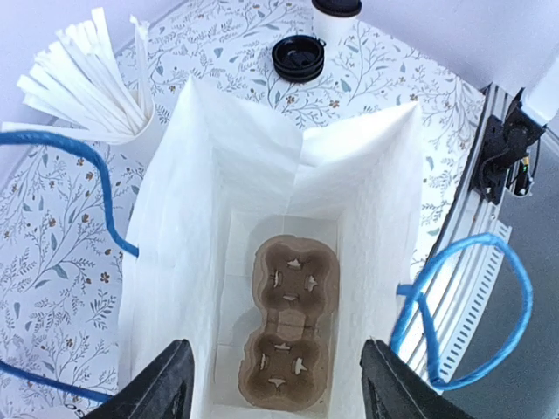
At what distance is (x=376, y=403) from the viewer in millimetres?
77

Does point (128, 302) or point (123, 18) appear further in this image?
point (123, 18)

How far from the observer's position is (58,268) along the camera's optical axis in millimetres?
385

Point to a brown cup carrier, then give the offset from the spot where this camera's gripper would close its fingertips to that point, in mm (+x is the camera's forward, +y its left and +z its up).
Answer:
(292, 327), offset (236, -18, -92)

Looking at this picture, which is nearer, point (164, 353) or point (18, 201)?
point (164, 353)

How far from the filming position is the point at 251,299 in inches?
15.11

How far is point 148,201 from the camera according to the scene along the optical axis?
0.141m

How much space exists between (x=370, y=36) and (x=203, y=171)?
0.530 meters

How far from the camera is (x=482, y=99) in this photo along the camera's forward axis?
20.00 inches

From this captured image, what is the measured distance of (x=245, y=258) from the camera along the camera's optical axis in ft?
1.314

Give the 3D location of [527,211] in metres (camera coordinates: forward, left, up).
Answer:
(0.429, -0.479, -0.012)

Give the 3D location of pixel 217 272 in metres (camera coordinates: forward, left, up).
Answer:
(0.346, 0.071, -0.081)

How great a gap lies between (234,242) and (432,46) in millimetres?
614

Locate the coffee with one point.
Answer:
[335, 8]

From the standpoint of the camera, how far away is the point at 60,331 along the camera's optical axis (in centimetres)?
35.4

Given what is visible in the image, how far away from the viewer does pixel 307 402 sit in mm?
295

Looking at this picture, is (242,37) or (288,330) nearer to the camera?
(288,330)

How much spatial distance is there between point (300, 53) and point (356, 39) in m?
0.161

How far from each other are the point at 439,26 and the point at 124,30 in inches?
27.14
